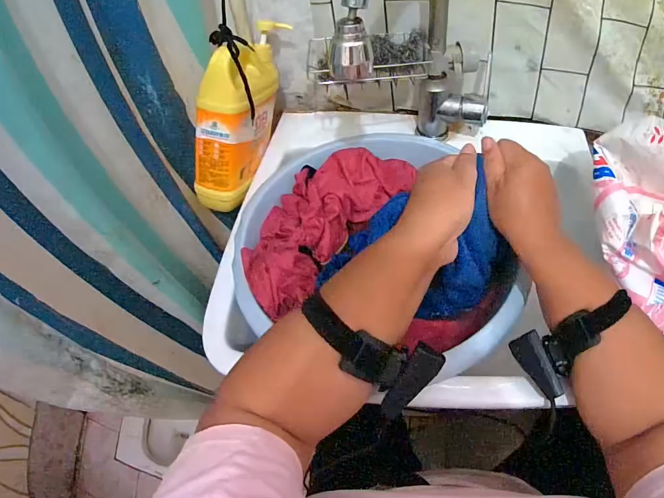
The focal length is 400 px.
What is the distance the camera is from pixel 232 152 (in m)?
0.491

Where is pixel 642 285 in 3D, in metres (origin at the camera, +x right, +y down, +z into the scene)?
(0.339, 0.050, 0.347)

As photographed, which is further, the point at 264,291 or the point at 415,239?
the point at 264,291

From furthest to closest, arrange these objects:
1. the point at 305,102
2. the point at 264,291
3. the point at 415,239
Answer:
the point at 305,102 → the point at 264,291 → the point at 415,239

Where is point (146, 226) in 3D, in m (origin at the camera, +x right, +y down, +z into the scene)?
(-0.210, -0.020, 0.415)

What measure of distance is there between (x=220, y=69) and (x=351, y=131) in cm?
23.7

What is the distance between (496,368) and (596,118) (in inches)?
16.56

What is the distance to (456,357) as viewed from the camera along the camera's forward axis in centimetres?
37.1

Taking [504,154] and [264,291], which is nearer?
[504,154]

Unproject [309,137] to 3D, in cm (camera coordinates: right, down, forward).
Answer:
(-3.8, -16.8, 59.5)

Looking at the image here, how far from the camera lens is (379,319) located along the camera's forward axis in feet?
1.019

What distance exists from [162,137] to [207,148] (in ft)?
0.202

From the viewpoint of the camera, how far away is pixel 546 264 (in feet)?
1.028

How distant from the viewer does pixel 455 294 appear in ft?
1.294

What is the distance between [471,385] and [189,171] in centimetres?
43.6

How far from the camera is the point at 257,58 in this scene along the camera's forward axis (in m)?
0.486

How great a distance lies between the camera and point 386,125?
580 mm

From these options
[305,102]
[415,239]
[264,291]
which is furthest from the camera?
[305,102]

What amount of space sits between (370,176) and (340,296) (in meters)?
0.235

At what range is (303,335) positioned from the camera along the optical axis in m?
0.315

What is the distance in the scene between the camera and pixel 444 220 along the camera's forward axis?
323 mm

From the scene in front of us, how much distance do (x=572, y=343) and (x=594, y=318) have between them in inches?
1.19
